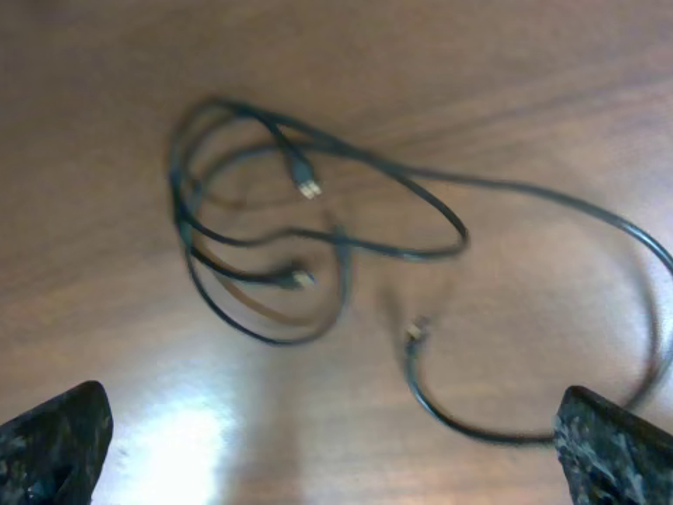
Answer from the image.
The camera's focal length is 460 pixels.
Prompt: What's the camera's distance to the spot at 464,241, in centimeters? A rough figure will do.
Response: 32cm

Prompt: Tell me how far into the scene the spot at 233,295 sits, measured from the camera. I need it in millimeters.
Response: 379mm

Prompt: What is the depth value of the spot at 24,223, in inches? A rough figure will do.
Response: 16in

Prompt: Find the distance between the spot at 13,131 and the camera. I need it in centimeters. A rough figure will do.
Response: 39cm

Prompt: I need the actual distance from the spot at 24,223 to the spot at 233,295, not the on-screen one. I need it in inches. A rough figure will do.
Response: 8in

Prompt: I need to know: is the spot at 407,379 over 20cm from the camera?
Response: yes

